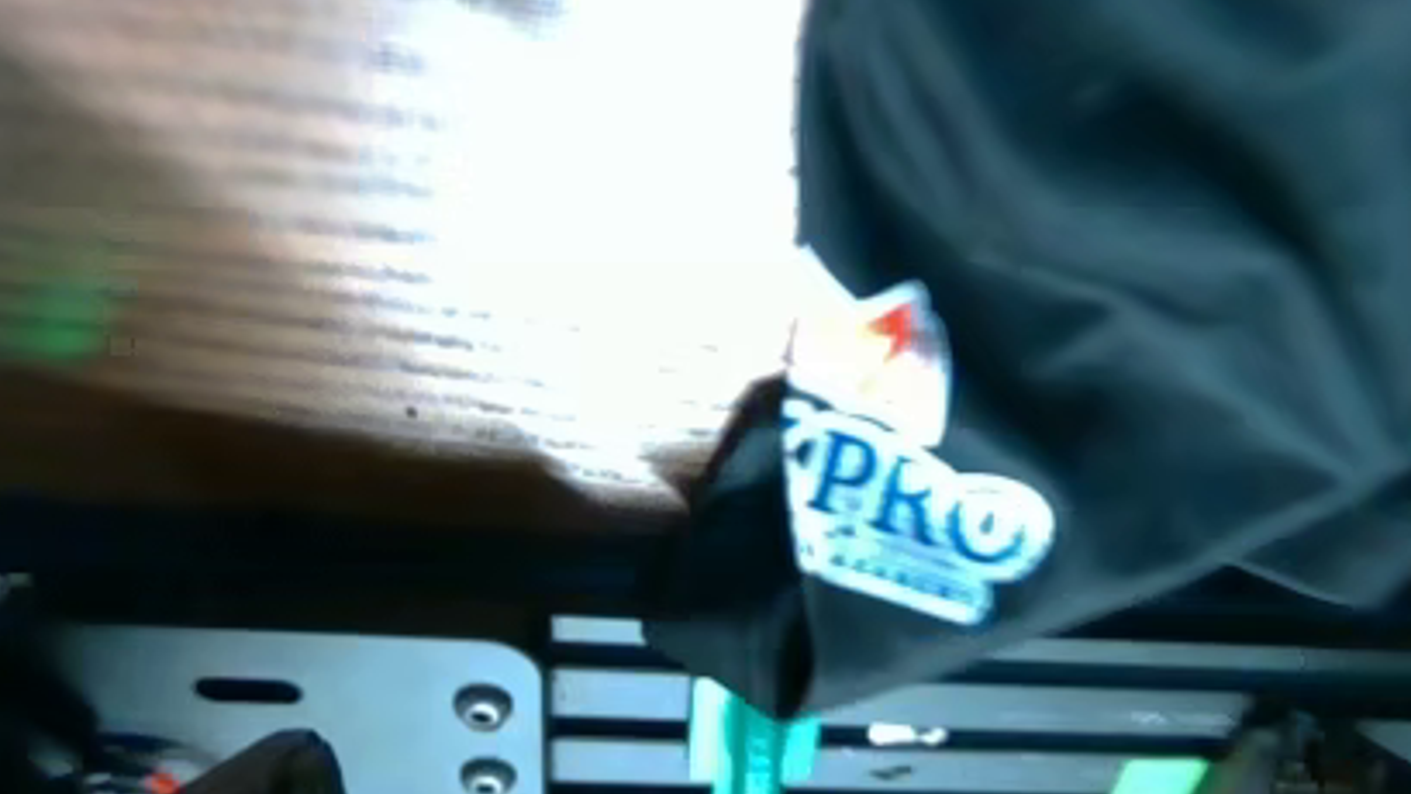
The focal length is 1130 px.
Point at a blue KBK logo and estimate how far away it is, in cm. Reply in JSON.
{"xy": [919, 536], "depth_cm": 16.6}
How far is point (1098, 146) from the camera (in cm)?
15.0
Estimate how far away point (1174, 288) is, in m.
0.159
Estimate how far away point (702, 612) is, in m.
0.175
